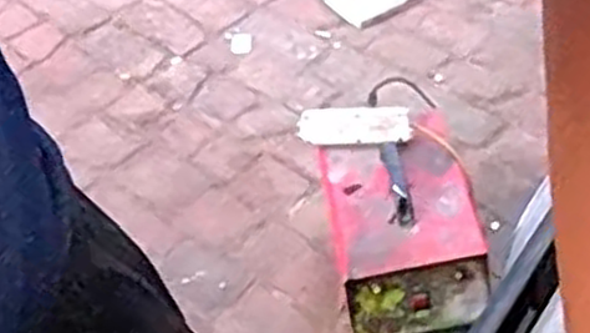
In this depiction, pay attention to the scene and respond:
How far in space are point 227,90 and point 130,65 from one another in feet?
0.90

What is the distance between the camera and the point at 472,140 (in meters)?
1.88

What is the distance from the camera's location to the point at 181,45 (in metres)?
2.15

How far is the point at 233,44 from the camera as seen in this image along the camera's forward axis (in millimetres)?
2132

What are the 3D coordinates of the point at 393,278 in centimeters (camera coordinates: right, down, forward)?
(14.5, 16.5, 135.9)

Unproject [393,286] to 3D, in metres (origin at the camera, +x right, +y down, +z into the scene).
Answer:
(0.145, 0.176, 1.359)

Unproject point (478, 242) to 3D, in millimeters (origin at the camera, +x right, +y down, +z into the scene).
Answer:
(268, 111, 1346)

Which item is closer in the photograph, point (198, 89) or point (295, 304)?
point (295, 304)

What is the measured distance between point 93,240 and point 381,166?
2.856ft

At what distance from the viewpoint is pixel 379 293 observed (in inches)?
53.52

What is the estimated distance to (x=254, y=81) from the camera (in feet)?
6.75

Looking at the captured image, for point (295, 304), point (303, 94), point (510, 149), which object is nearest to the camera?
point (295, 304)

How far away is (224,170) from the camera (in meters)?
1.84

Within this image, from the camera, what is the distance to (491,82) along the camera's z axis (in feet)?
6.44

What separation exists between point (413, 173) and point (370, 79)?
2.040 feet

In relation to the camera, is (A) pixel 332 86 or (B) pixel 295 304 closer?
(B) pixel 295 304

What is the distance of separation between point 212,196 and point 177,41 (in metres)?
0.51

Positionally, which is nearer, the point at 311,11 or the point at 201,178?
the point at 201,178

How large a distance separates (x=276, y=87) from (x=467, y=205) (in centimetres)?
75.2

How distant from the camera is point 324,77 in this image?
6.678ft

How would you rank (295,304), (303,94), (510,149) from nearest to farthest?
(295,304) < (510,149) < (303,94)

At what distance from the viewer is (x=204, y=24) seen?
7.221ft

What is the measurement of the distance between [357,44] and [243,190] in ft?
1.71
